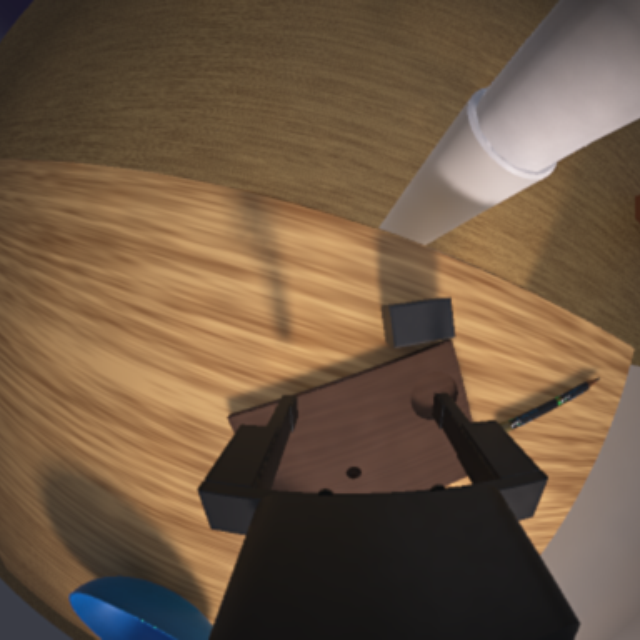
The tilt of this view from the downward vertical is 4°.
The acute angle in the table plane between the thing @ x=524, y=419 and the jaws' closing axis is 14°.
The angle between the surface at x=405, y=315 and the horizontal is 1°.
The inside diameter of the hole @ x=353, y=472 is 0.4 inches.
